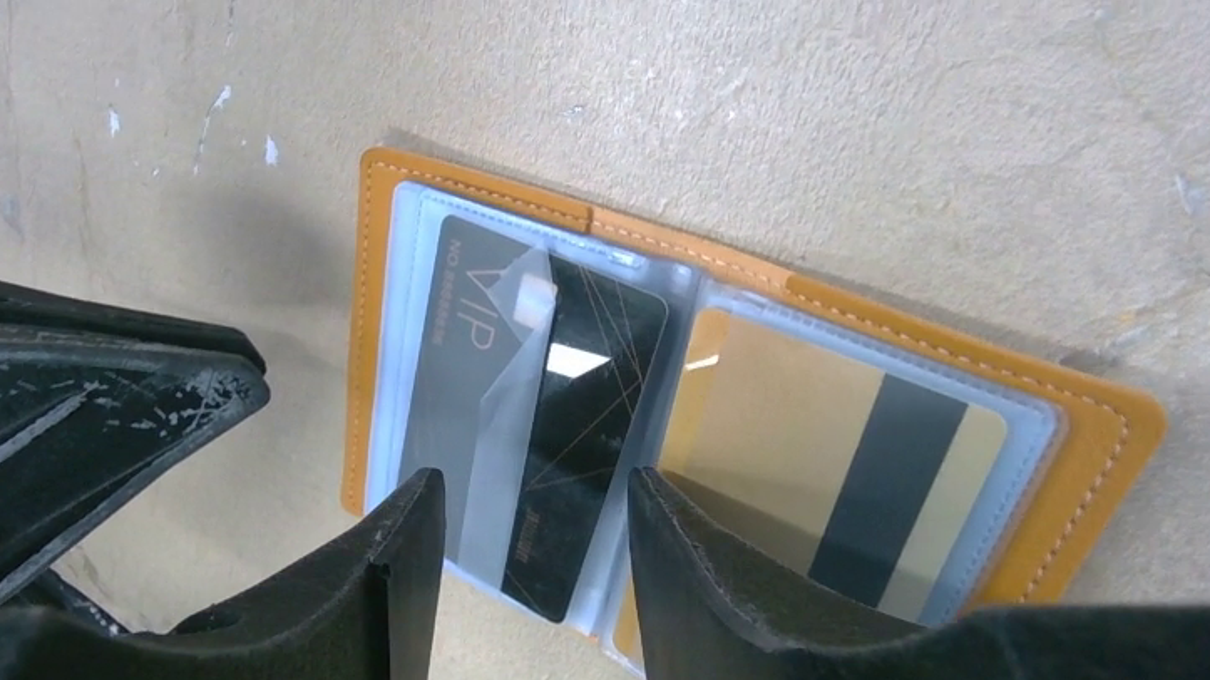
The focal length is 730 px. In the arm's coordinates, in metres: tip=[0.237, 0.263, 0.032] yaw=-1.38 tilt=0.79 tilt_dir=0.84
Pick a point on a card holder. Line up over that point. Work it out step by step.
Card holder: pixel (1093, 449)
Where the gripper would land: (563, 463)
Offset right in the image ≈ 0.092 m
Offset up in the image ≈ 0.019 m
Image right, in the arm's axes = (cos(yaw), sin(yaw)) = (cos(-1.38), sin(-1.38)) = (0.190, -0.982)
Image up, in the arm's axes = (-sin(yaw), cos(yaw)) = (0.982, 0.190)
Move = offset right · image right + offset up · image up = 0.092 · (0.190, -0.982) + 0.019 · (0.982, 0.190) = (0.036, -0.087) m
New position = tip + move = (0.237, 0.263) + (0.036, -0.087) = (0.273, 0.176) m
Length of the move = √(0.036² + (-0.087)²) = 0.094 m
Lined up already (within 0.02 m)? 0.094 ≥ 0.02, so no
